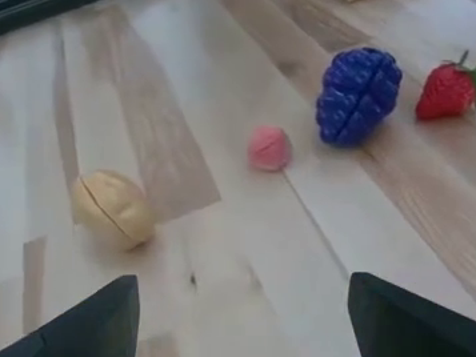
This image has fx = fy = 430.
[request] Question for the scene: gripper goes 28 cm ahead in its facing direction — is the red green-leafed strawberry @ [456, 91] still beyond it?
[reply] no
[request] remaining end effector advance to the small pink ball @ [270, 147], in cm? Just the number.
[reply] 17.7
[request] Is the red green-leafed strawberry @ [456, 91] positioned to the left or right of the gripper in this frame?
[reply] right
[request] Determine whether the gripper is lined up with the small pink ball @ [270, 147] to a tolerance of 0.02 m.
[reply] no
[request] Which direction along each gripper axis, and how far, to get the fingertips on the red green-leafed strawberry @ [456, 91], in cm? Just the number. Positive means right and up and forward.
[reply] 14.6, 3.5, 18.1
